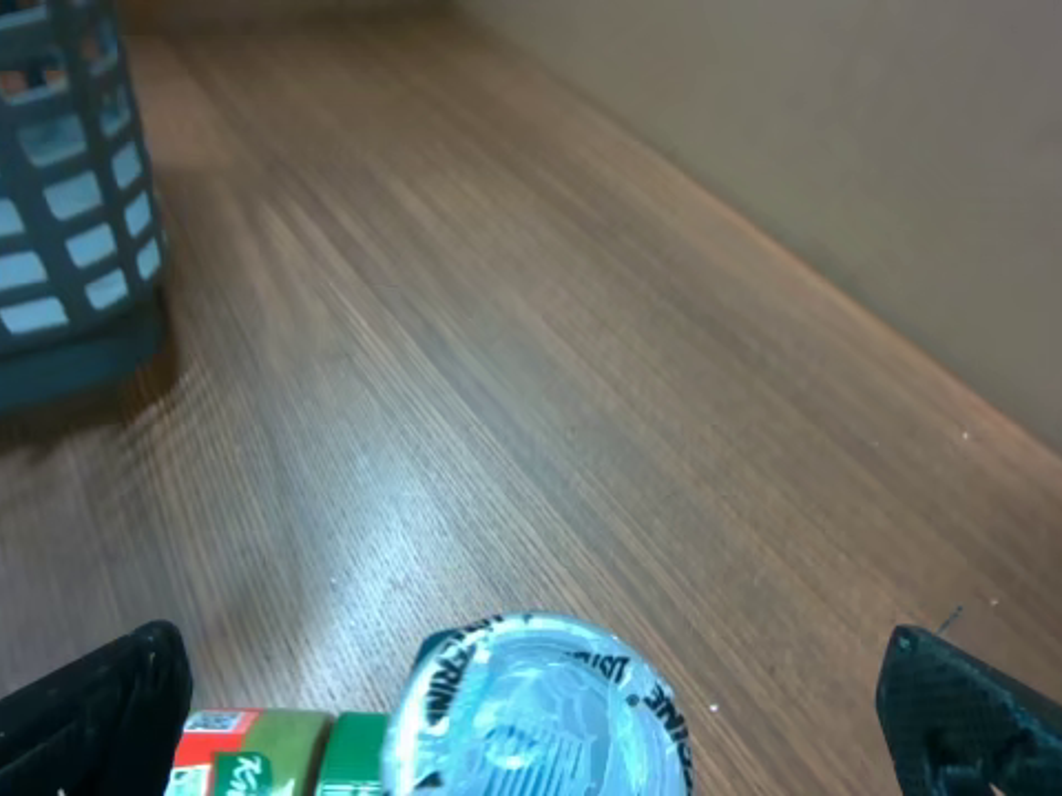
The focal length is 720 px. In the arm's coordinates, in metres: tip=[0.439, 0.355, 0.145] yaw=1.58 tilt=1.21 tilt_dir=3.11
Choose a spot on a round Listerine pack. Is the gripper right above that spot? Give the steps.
Round Listerine pack: at (538, 715)
Spot straight below the gripper: (533, 659)
Error right in the picture ≈ -0.001 m
Error up in the picture ≈ -0.013 m
Picture right, in the arm's axes = (cos(yaw), sin(yaw)) = (cos(1.58), sin(1.58)) = (-0.009, 1.000)
Picture up, in the arm's axes = (-sin(yaw), cos(yaw)) = (-1.000, -0.009)
Move = error right × picture right + error up × picture up = -0.001 × (-0.009, 1.000) + (-0.013) × (-1.000, -0.009) = (0.013, -0.001) m
Target = tip + move = (0.439, 0.355) + (0.013, -0.001) = (0.452, 0.354) m
Length of the move = √(0.013² + (-0.001)²) = 0.013 m
Lined up (within 0.02 m)? 0.013 < 0.02, so yes
